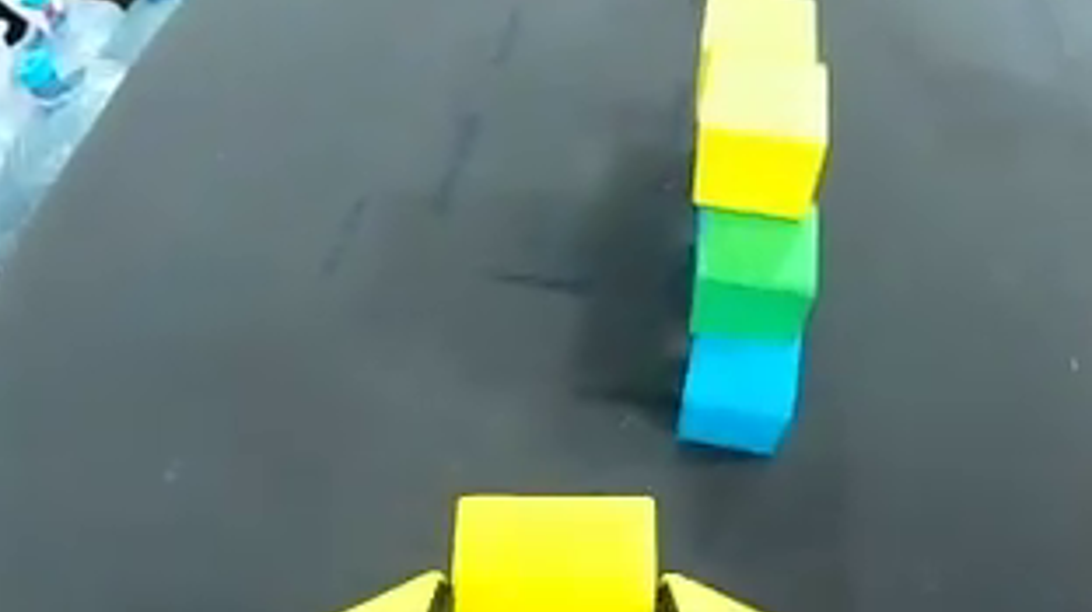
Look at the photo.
<question>After swapping the positions of the blue cube @ [740, 393] and the yellow cube @ [554, 571] in an editor, which side of the yellow cube @ [554, 571] is the blue cube @ [740, 393] on, left or right?
1. right
2. left</question>
<answer>2</answer>
<question>If every pixel's y were replaced by height minus y, which side would the blue cube @ [740, 393] land on, left or right?
1. left
2. right</question>
<answer>2</answer>
<question>Is the sign of range_to(the yellow cube @ [554, 571]) minus range_to(the blue cube @ [740, 393]) positive or negative?
1. negative
2. positive</question>
<answer>1</answer>
